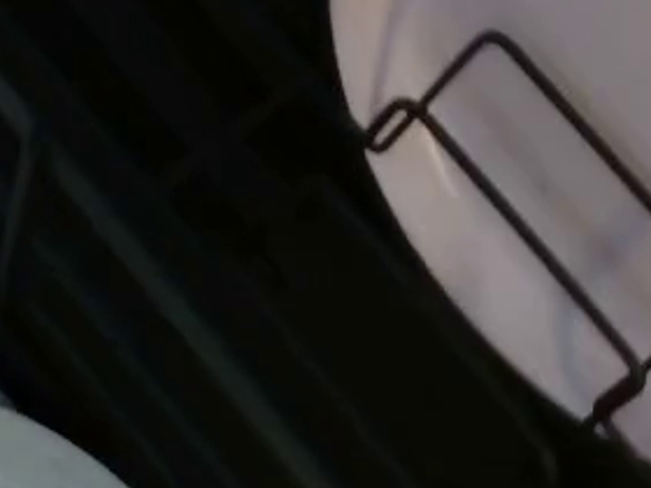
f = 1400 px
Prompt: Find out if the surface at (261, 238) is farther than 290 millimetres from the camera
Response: yep

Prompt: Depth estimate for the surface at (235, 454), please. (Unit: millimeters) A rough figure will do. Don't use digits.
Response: three hundred seventy-six millimetres

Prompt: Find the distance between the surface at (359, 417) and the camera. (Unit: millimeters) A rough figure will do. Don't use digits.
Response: three hundred ninety-six millimetres

